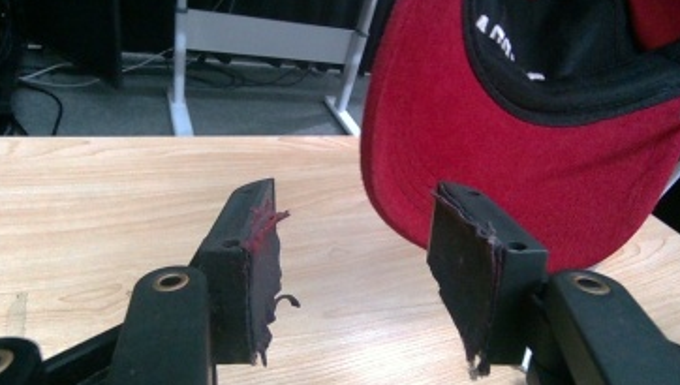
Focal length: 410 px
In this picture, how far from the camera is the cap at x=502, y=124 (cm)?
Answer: about 18.2 cm
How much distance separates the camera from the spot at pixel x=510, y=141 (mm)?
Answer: about 185 mm
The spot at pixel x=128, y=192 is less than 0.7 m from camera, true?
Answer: yes
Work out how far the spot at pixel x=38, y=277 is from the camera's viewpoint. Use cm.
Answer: about 25.8 cm
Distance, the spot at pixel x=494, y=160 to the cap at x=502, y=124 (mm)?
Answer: about 16 mm
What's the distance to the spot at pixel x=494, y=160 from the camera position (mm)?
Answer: about 183 mm
